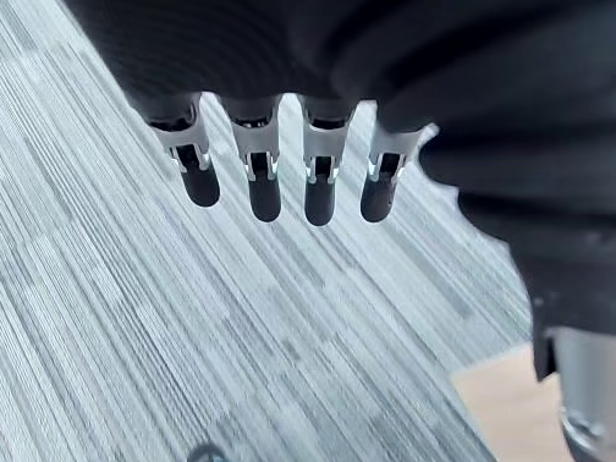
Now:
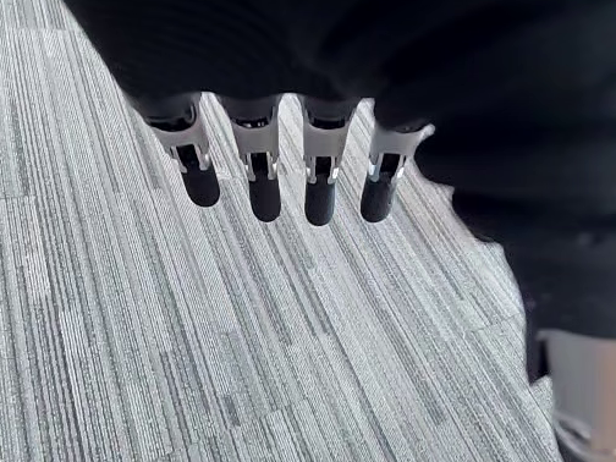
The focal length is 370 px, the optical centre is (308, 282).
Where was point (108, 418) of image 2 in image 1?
[200, 379]
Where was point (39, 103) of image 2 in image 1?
[46, 131]
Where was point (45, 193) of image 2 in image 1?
[85, 213]
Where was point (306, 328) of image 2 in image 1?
[333, 267]
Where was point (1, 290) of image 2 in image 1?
[86, 303]
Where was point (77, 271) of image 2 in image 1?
[136, 271]
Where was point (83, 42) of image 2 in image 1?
[58, 57]
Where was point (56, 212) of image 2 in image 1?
[100, 226]
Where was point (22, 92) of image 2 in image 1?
[28, 125]
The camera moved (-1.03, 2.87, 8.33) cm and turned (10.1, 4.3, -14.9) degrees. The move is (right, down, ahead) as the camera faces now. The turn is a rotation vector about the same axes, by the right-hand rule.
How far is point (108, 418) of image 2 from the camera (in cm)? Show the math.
Match in image 1: (200, 379)
Lens distortion: small
Without the rotation = (200, 379) rotated by (-10.1, -4.3, 14.9) degrees = (130, 417)
Disparity in x = 130 - 108 = 22 px
Pixels from centre = 130 - 308 = -178 px
Depth = (focal length × move right - pixels from centre × move ahead) / disparity = (370 × (-1.03) - (-178) × 8.33) / 22 = (-381.1 - (-1482.74)) / 22 = 1101.64 / 22 = 50.1 cm
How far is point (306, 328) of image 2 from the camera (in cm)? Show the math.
Match in image 1: (333, 267)
Lens distortion: small
Without the rotation = (333, 267) rotated by (-10.1, -4.3, 14.9) degrees = (300, 335)
Disparity in y = 335 - 328 = 7 px, too small to triangulate
Depth ≈ 66.0 cm
